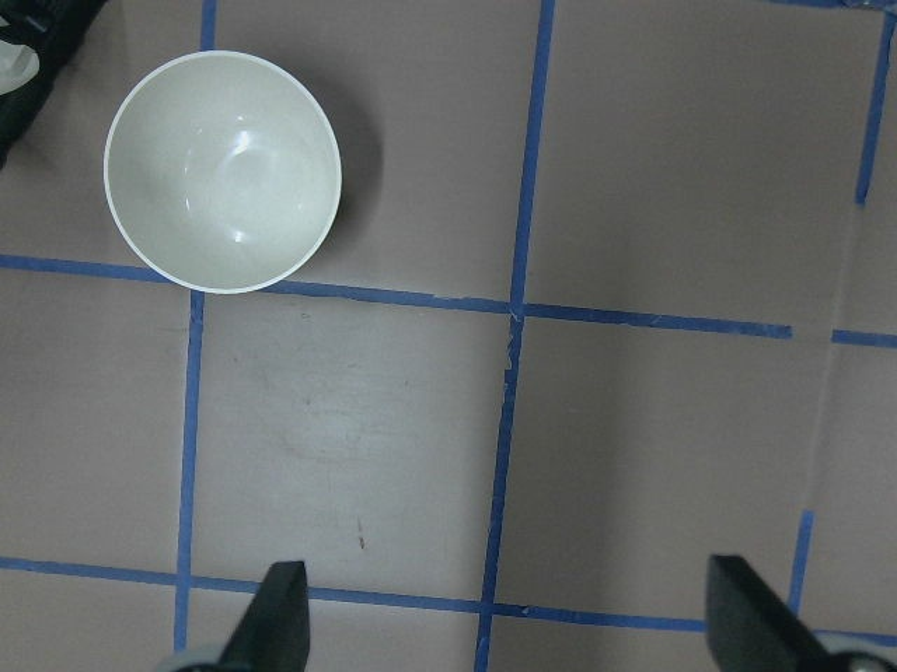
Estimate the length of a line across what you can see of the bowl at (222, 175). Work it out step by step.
Actual span ≈ 15.9 cm
Opposite edges: (222, 51), (222, 293)
Apparent span = 293 - 51 = 242 px
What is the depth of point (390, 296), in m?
0.491
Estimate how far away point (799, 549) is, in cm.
51.0
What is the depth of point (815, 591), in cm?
51.4
